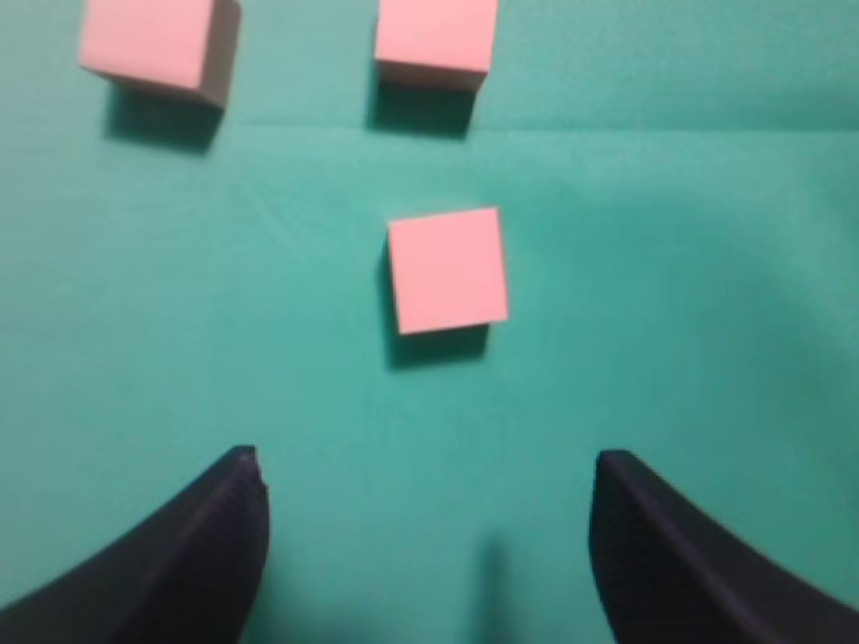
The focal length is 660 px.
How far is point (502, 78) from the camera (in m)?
0.198
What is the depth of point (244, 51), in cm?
19.0
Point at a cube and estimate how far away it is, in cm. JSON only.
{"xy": [446, 255], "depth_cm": 17.1}
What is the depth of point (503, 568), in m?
0.214
